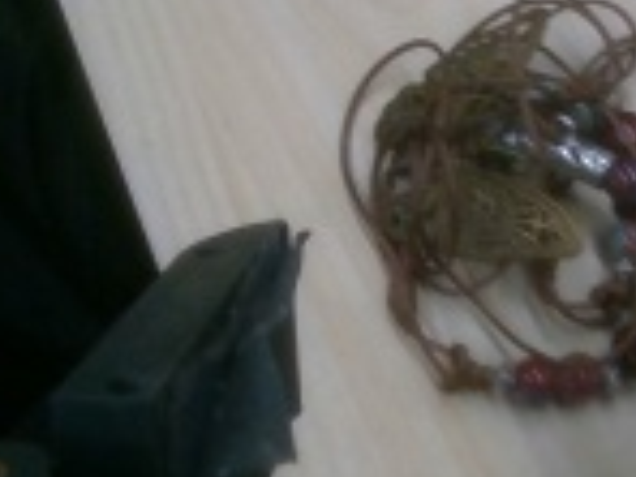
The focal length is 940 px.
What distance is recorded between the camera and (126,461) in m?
0.070

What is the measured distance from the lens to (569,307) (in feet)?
0.518

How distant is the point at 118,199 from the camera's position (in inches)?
11.71

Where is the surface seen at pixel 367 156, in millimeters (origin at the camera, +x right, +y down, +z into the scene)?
(10, -15, 177)

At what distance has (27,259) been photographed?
11.41 inches

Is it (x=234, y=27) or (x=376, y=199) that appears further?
(x=234, y=27)

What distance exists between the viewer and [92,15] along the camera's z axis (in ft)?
0.657

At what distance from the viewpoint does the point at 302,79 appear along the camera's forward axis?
7.29 inches

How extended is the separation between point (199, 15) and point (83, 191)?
118mm

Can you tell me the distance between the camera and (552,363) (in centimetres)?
15.3

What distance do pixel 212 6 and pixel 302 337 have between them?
0.072 meters

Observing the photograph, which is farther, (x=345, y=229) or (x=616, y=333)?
(x=345, y=229)

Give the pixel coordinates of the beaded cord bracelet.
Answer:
(543,208)

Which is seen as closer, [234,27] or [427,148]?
[427,148]

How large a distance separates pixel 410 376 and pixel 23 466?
97mm

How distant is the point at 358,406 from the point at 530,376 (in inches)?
1.19

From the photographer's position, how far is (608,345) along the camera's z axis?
0.155 meters

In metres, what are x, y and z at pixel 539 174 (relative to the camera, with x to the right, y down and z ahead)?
(0.038, -0.011, 0.157)
